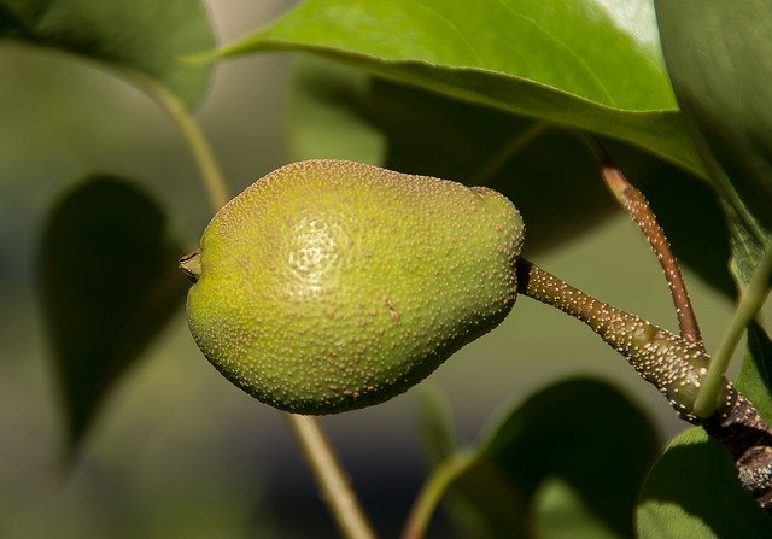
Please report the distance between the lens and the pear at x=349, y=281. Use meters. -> It's about 0.228 m away.
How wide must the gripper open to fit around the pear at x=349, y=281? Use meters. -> 0.033 m or so.
